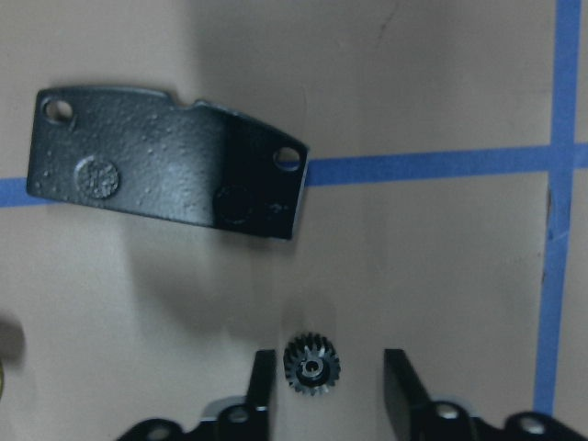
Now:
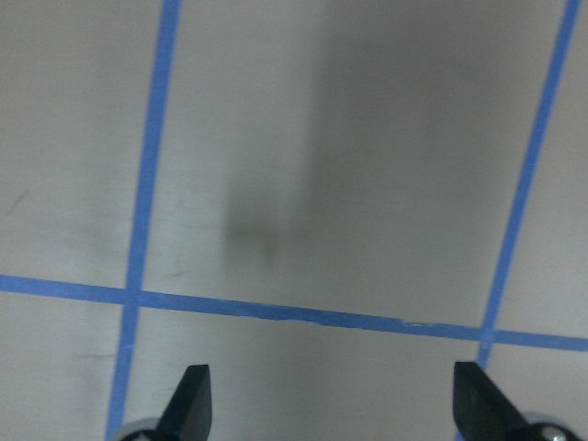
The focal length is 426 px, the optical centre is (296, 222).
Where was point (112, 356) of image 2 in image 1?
[541, 254]
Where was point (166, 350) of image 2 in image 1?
out of view
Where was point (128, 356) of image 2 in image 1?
[561, 252]
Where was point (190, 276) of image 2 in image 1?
out of view
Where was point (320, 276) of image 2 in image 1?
out of view
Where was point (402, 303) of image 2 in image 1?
out of view
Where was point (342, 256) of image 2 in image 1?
out of view
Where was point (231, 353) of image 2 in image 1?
out of view
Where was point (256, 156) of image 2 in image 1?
out of view
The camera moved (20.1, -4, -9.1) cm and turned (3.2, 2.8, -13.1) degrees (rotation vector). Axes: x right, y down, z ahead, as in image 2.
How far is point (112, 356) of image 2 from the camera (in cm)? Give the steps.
Same point in image 1: (541, 254)
Lens distortion: small
With the camera's turn undone = (541, 254) rotated by (-3.2, -2.8, 13.1) degrees = (500, 328)
Disparity in x = 500 − 112 = 388 px
Pixels from centre = 500 − 296 = 204 px
Depth = (focal length × move right − pixels from centre × move ahead) ÷ disparity = (426 × 20.1 − 204 × (-9.1)) ÷ 388 = (8562.6 − (-1856.4)) ÷ 388 = 10419 ÷ 388 = 26.9 cm
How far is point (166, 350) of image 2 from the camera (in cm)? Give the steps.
Same point in image 1: out of view, so can't triangulate
Estimated depth ≈ 27.3 cm
